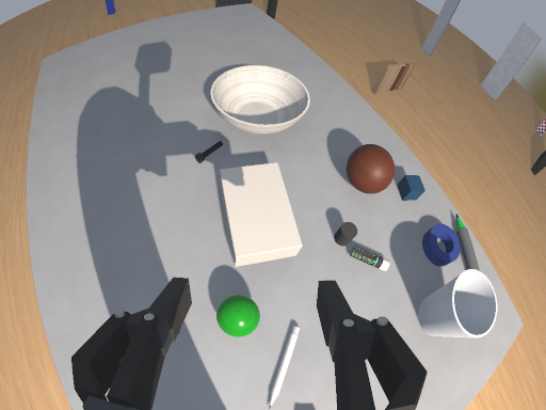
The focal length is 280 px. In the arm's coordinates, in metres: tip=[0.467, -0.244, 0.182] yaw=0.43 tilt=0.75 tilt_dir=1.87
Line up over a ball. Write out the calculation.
Ball: at (238, 315)
Spot straight below the gripper: (245, 315)
Gap right in the picture ≈ -0.006 m
Gap up in the picture ≈ -0.002 m
Picture right, in the arm's axes = (cos(yaw), sin(yaw)) = (cos(0.43), sin(0.43)) = (0.909, 0.417)
Picture up, in the arm's axes = (-sin(yaw), cos(yaw)) = (-0.417, 0.909)
Move = gap right × picture right + gap up × picture up = -0.006 × (0.909, 0.417) + (-0.002) × (-0.417, 0.909) = (-0.005, -0.004) m
Target = tip + move = (0.467, -0.244) + (-0.005, -0.004) = (0.462, -0.248) m
Distance to move = √((-0.005)² + (-0.004)²) = 0.006 m
Lined up to begin with (within 0.02 m)? 0.006 < 0.02, so yes
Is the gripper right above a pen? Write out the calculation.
Pen: at (284, 364)
Spot straight below the gripper: (245, 315)
Gap right in the picture ≈ 0.042 m
Gap up in the picture ≈ -0.048 m
Picture right, in the arm's axes = (cos(yaw), sin(yaw)) = (cos(0.43), sin(0.43)) = (0.909, 0.417)
Picture up, in the arm's axes = (-sin(yaw), cos(yaw)) = (-0.417, 0.909)
Move = gap right × picture right + gap up × picture up = 0.042 × (0.909, 0.417) + (-0.048) × (-0.417, 0.909) = (0.058, -0.026) m
Target = tip + move = (0.467, -0.244) + (0.058, -0.026) = (0.525, -0.270) m
Distance to move = √(0.058² + (-0.026)²) = 0.064 m
Lined up (within 0.02 m)? 0.064 ≥ 0.02, so no
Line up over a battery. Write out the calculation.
Battery: at (369, 258)
Spot straight below the gripper: (245, 315)
Gap right in the picture ≈ 0.144 m
Gap up in the picture ≈ 0.069 m
Picture right, in the arm's axes = (cos(yaw), sin(yaw)) = (cos(0.43), sin(0.43)) = (0.909, 0.417)
Picture up, in the arm's axes = (-sin(yaw), cos(yaw)) = (-0.417, 0.909)
Move = gap right × picture right + gap up × picture up = 0.144 × (0.909, 0.417) + 0.069 × (-0.417, 0.909) = (0.102, 0.123) m
Target = tip + move = (0.467, -0.244) + (0.102, 0.123) = (0.569, -0.121) m
Distance to move = √(0.102² + 0.123²) = 0.160 m
Lined up to begin with (within 0.02 m)? 0.160 ≥ 0.02, so no
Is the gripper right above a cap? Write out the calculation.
Cap: at (346, 234)
Spot straight below the gripper: (245, 315)
Gap right in the picture ≈ 0.111 m
Gap up in the picture ≈ 0.093 m
Picture right, in the arm's axes = (cos(yaw), sin(yaw)) = (cos(0.43), sin(0.43)) = (0.909, 0.417)
Picture up, in the arm's axes = (-sin(yaw), cos(yaw)) = (-0.417, 0.909)
Move = gap right × picture right + gap up × picture up = 0.111 × (0.909, 0.417) + 0.093 × (-0.417, 0.909) = (0.062, 0.131) m
Target = tip + move = (0.467, -0.244) + (0.062, 0.131) = (0.529, -0.113) m
Distance to move = √(0.062² + 0.131²) = 0.145 m
Lined up (within 0.02 m)? 0.145 ≥ 0.02, so no
